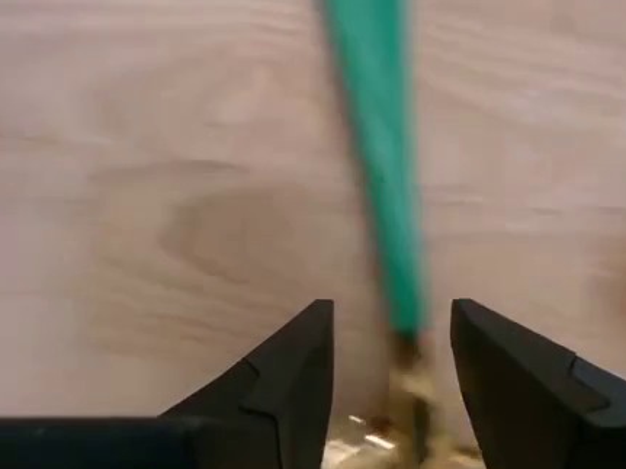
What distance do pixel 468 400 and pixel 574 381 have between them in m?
0.031

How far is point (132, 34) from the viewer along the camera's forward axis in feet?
0.372

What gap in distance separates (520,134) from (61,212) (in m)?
0.119

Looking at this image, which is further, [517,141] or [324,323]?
[517,141]

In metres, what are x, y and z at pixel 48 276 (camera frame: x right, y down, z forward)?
(-0.061, 0.010, 0.113)

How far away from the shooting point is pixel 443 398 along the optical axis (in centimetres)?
12.7

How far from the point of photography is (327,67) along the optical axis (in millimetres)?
120

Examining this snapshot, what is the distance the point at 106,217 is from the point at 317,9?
2.85 inches

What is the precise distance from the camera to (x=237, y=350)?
0.119 meters

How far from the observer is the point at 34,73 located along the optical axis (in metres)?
0.111

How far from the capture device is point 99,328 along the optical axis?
115 mm

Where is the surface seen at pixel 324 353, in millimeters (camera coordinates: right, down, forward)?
(2, 24, 93)

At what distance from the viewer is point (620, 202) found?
0.133 metres

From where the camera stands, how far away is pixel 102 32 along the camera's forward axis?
0.113 meters

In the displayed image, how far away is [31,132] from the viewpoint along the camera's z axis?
0.365ft

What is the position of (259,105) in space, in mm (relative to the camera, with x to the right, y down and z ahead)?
(-13, -32, 118)

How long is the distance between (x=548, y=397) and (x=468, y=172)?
76 mm

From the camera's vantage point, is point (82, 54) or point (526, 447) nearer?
point (526, 447)

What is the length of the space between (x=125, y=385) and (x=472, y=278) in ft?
0.305

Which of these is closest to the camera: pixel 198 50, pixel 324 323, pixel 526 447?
pixel 526 447

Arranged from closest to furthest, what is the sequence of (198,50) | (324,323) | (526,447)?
(526,447), (324,323), (198,50)

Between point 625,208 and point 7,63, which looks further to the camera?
point 625,208

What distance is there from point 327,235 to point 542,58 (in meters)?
0.079
